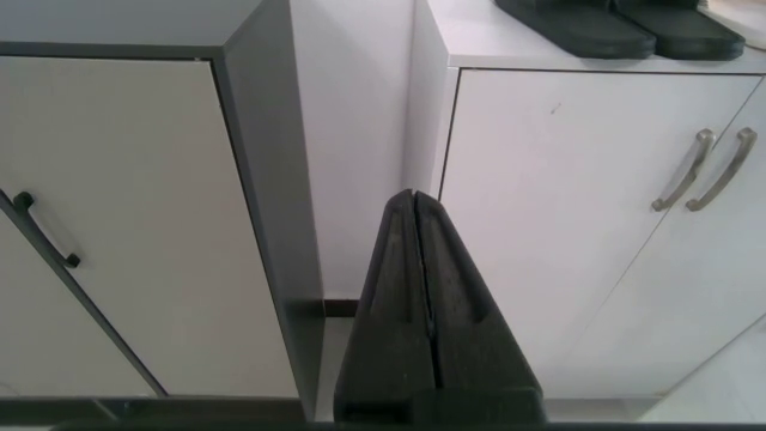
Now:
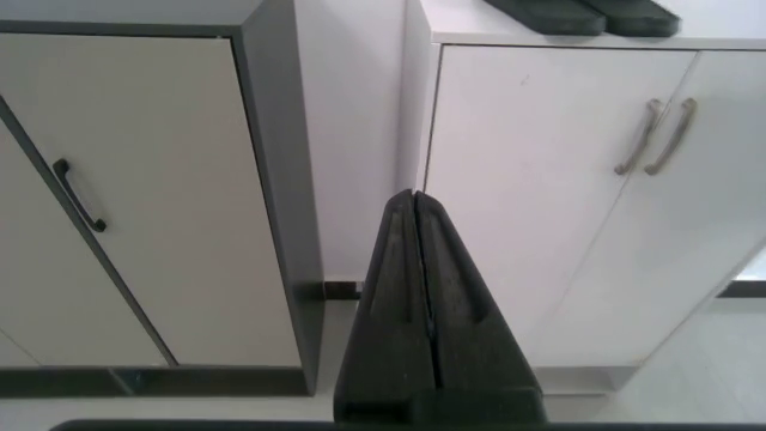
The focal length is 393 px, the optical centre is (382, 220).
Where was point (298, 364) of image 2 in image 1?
[295, 394]
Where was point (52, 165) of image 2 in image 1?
[13, 199]
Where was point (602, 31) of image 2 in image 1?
[651, 54]
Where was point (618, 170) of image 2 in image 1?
[656, 205]
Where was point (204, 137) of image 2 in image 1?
[184, 169]
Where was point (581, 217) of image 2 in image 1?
[609, 253]
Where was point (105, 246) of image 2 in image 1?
[81, 281]
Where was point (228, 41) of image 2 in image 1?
[207, 63]
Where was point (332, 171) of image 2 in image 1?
[332, 188]
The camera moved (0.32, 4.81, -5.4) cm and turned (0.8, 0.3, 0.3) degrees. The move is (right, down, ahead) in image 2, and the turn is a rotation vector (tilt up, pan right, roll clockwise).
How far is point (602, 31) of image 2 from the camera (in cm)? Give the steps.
Match in image 1: (651, 54)
Lens distortion: small
Corrected for the turn = (651, 54) rotated by (-0.8, -0.3, -0.3) degrees = (646, 60)
Disparity in x = 646 − 602 = 44 px
Pixels from centre = 646 − 382 = 264 px
Depth = (focal length × move right − pixels from centre × move ahead) / disparity = (393 × 0.32 − 264 × (-5.4)) / 44 = (125.76 − (-1425.6)) / 44 = 1551.36 / 44 = 35.3 cm
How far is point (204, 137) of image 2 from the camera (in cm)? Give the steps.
Match in image 1: (184, 169)
Lens distortion: small
Corrected for the turn = (184, 169) rotated by (-0.8, -0.3, -0.3) degrees = (182, 175)
Disparity in y = 175 − 137 = 38 px
Pixels from centre = 175 − 220 = -45 px
Depth = (focal length × move down − pixels from centre × move ahead) / disparity = (393 × 4.81 − (-45) × (-5.4)) / 38 = (1890.33 − 243) / 38 = 1647.33 / 38 = 43.4 cm
